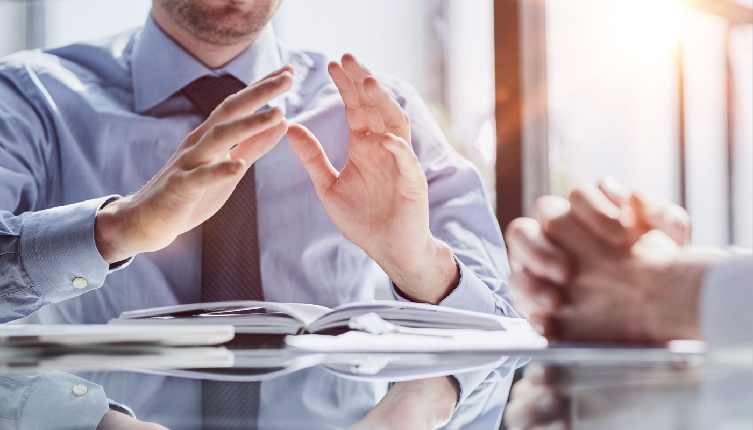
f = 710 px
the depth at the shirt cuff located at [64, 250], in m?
approximately 0.557 m
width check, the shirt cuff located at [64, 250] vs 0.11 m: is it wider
no
